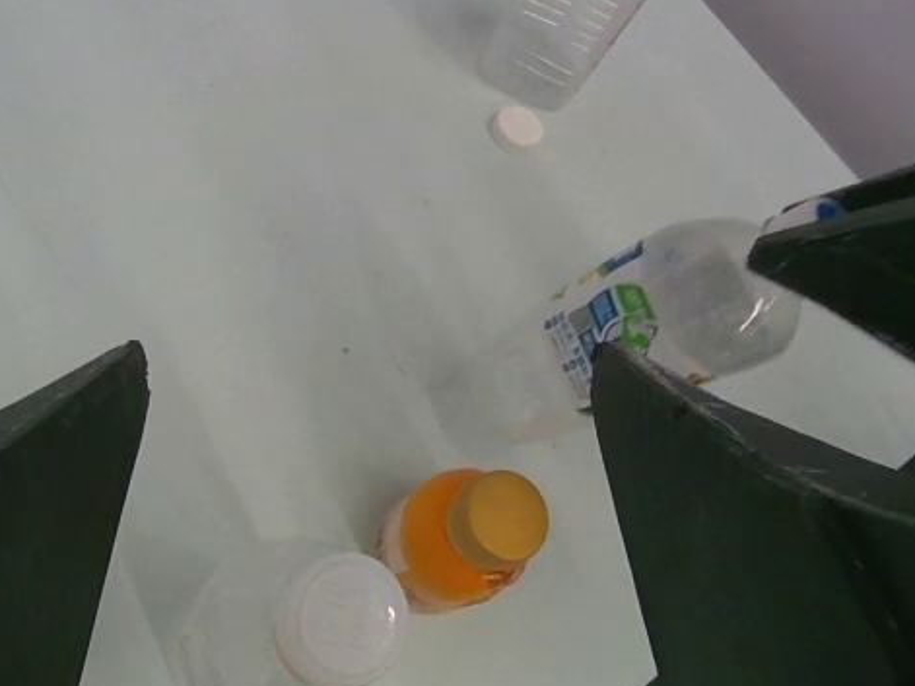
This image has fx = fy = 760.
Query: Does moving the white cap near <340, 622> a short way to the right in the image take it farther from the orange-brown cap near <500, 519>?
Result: No
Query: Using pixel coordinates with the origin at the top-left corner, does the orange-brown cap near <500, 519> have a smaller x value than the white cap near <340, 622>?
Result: No
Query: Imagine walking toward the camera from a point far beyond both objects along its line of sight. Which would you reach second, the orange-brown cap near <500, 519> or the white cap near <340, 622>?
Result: The white cap
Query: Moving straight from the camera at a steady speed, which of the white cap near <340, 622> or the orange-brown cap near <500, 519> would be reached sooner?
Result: The white cap
